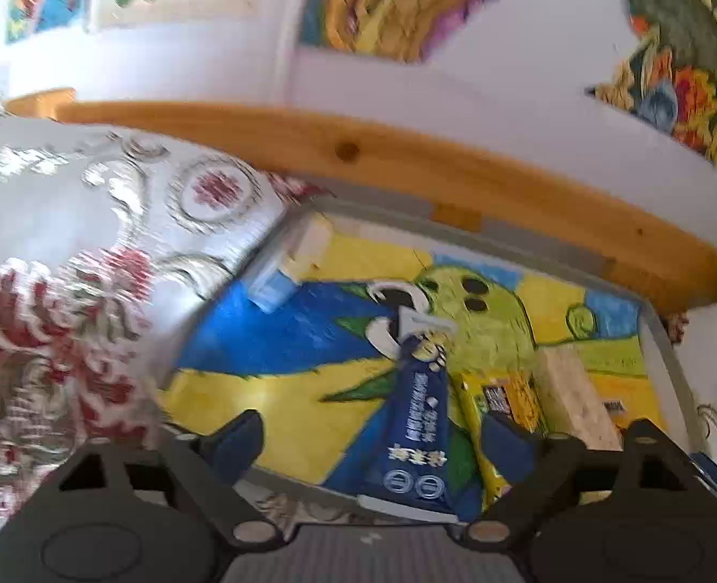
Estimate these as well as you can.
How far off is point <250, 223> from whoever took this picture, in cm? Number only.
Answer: 28.6
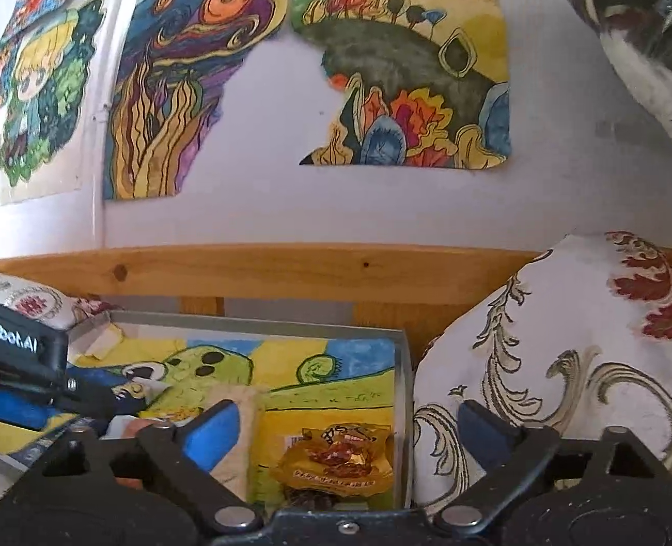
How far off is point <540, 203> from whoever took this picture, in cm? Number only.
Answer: 40.3
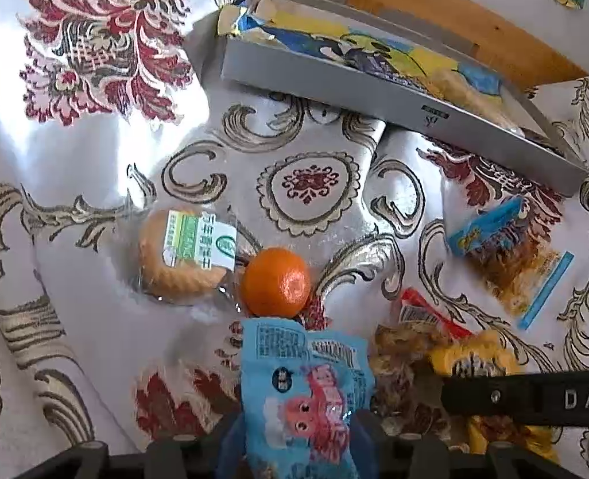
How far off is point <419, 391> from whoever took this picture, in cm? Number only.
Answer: 20.1
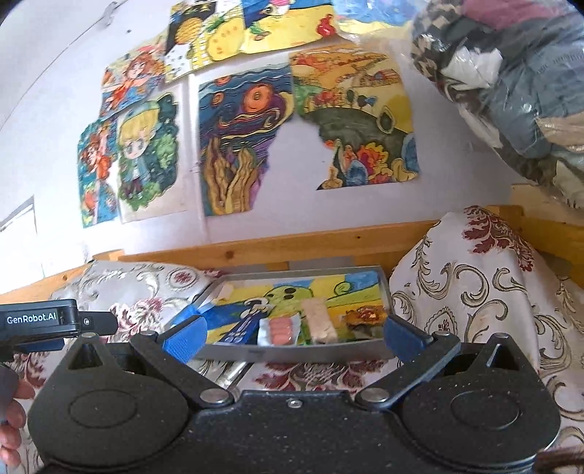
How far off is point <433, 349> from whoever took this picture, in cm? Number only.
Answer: 7.6
